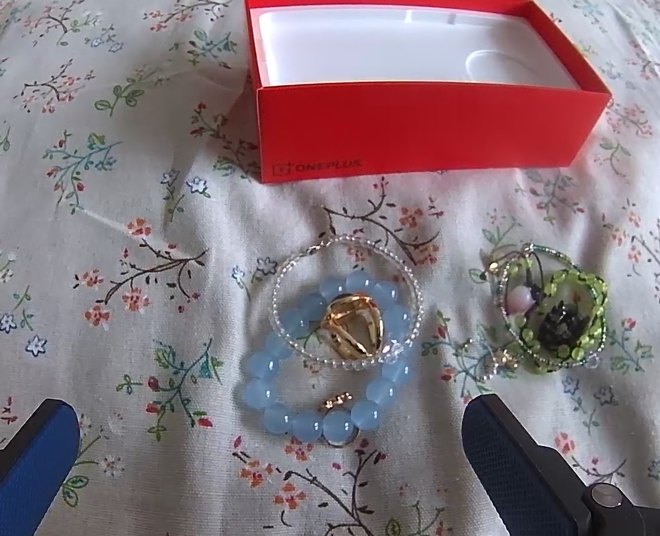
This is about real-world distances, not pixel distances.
As the crow flies, point (327, 248) to point (266, 205) is 1.4 inches.
The camera is separated from point (350, 406) by 6.7 inches.
Along the camera's viewing axis, point (527, 174) is 9.1 inches out.
From the lens, point (266, 205) is about 8.1 inches away.
The estimated depth of point (619, 187) from the camera is 8.9 inches.
The 3D distance between point (246, 192) and point (527, 174) comes to 6.0 inches.
In the real scene, point (157, 252) and point (619, 187) are separated by 10.1 inches, point to point.
